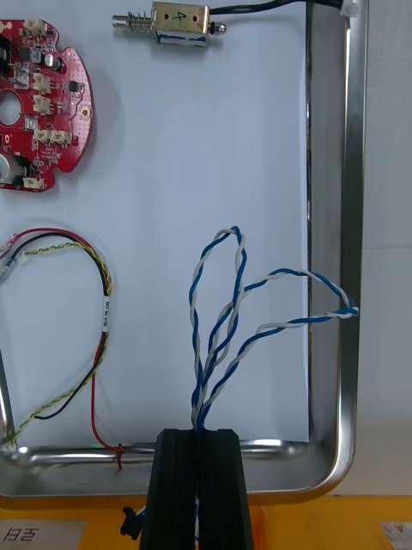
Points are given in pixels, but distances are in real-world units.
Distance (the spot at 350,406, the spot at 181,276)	12.9 cm
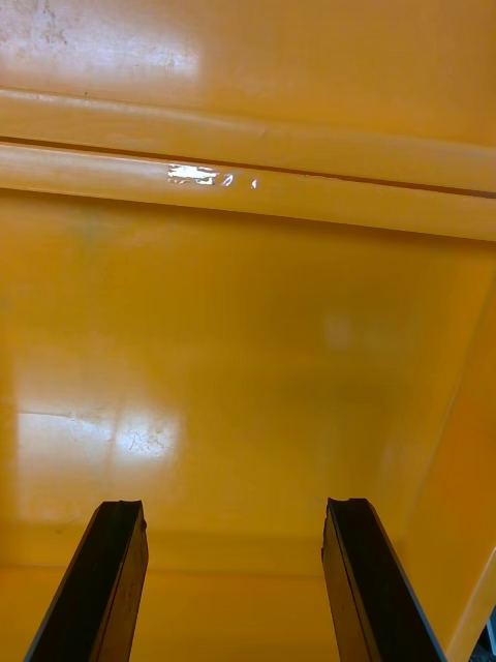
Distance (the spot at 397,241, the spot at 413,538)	21.5 cm
